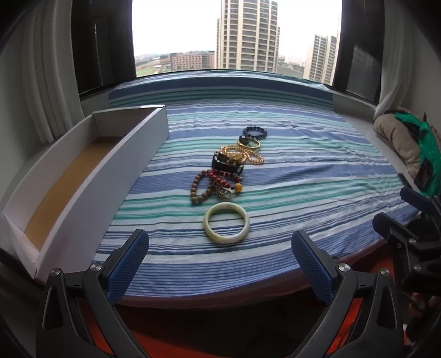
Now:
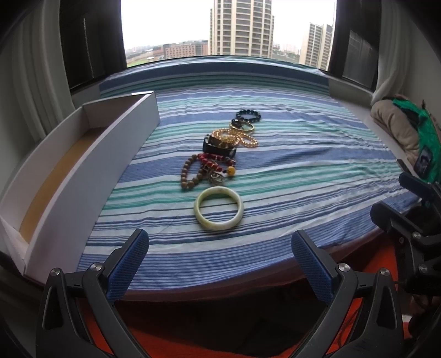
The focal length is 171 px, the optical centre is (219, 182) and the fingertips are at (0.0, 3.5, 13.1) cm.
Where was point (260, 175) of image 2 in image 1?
[266, 192]
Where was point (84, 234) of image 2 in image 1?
[95, 242]
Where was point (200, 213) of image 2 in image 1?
[209, 227]
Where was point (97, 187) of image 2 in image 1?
[109, 197]
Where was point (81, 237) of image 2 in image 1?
[92, 244]
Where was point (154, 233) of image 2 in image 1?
[165, 244]
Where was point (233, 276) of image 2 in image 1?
[239, 286]
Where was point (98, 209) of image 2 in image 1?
[109, 218]
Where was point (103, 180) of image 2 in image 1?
[114, 191]
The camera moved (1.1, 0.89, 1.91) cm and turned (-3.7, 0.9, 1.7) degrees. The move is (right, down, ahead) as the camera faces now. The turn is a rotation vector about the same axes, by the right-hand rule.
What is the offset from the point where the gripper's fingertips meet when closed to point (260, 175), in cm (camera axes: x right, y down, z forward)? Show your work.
Match in image 1: (266, 192)
Lens distortion: small
Without the rotation = (266, 192) rotated by (3.7, -0.9, -1.7) degrees = (263, 180)
Disparity in y = 180 - 175 = 5 px, too small to triangulate
Estimated depth ≈ 32.4 cm
Right of the camera ≈ 8.1 cm
Down from the camera ≈ -1.3 cm
From the fingertips = (right, down, depth) - fingertips = (8.1, -1.3, 32.4) - (0.0, 3.5, 13.1) = (8.1, -4.8, 19.3) cm
Would the fingertips close on that exact spot? no
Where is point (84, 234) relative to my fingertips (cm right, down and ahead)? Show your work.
Match in image 1: (95, 242)
Lens distortion: too large to triangulate
Estimated depth ≈ 21.3 cm
Right of the camera ≈ -23.0 cm
Down from the camera ≈ 9.0 cm
From the fingertips = (right, down, depth) - fingertips = (-23.0, 9.0, 21.3) - (0.0, 3.5, 13.1) = (-23.0, 5.5, 8.2) cm
Would the fingertips close on that exact spot? no
